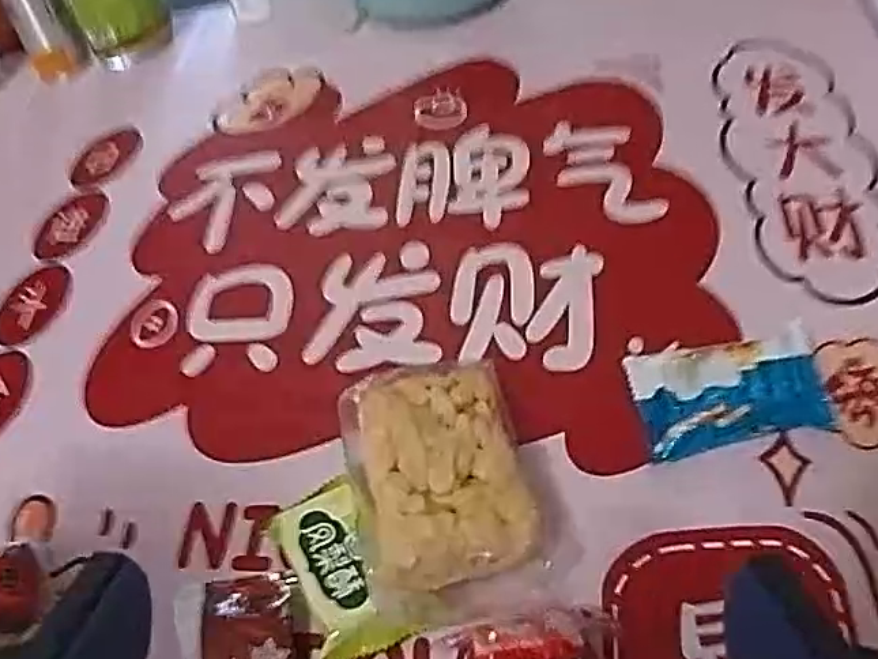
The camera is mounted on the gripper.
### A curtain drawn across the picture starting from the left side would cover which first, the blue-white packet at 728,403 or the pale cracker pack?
The pale cracker pack.

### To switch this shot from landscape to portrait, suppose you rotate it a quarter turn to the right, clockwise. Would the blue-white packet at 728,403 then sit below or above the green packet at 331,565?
Below.

